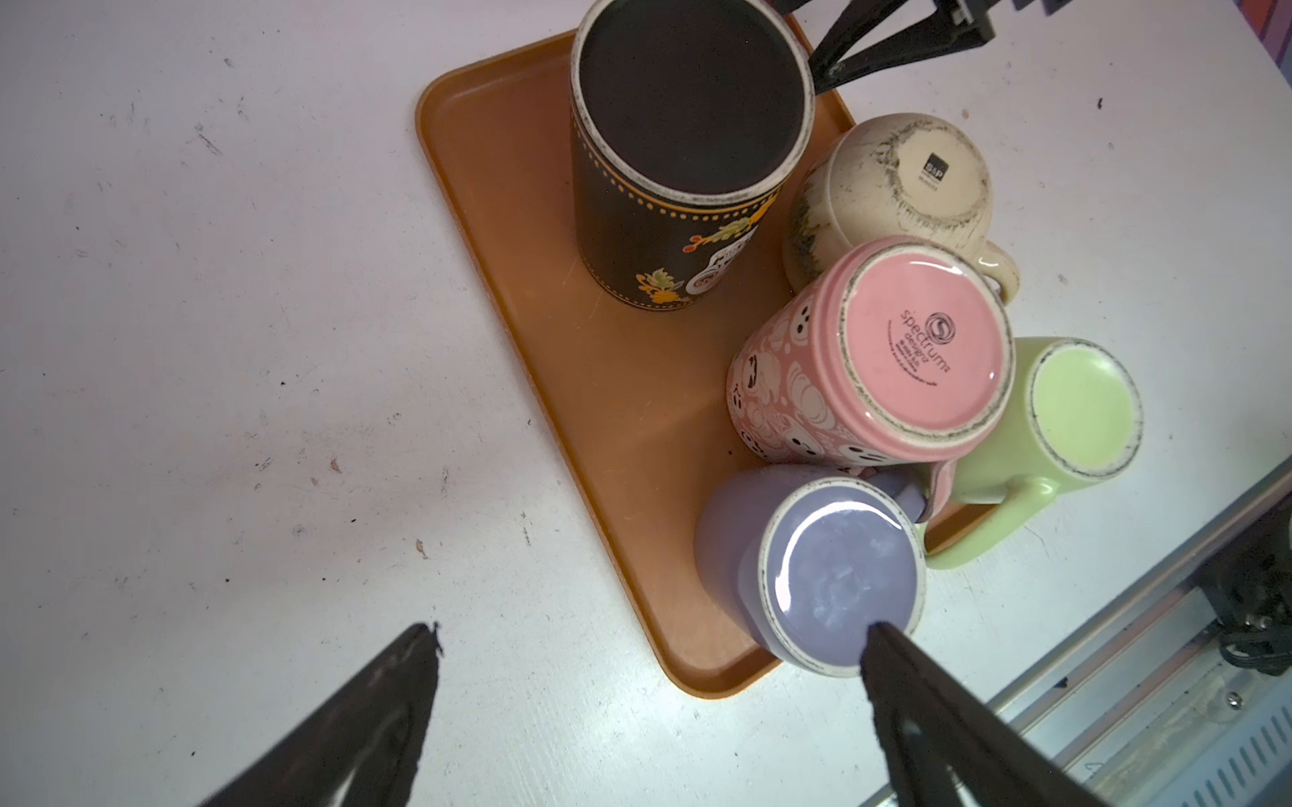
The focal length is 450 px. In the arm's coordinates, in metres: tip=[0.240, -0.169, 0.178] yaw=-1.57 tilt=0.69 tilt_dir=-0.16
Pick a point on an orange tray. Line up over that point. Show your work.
Orange tray: pixel (626, 371)
Where the gripper would land: (608, 561)
Gap right in the image ≈ 0.010 m
Gap up in the image ≈ 0.103 m
Image right, in the arm's axes = (cos(yaw), sin(yaw)) = (cos(-1.57), sin(-1.57)) = (0.001, -1.000)
Image up, in the arm's axes = (-sin(yaw), cos(yaw)) = (1.000, 0.001)
Move = gap right · image right + gap up · image up = 0.010 · (0.001, -1.000) + 0.103 · (1.000, 0.001) = (0.103, -0.010) m
New position = tip + move = (0.240, -0.169) + (0.103, -0.010) = (0.343, -0.179) m
Distance to move = √(0.103² + (-0.010)²) = 0.103 m
Already lined up (within 0.02 m)? 0.103 ≥ 0.02, so no
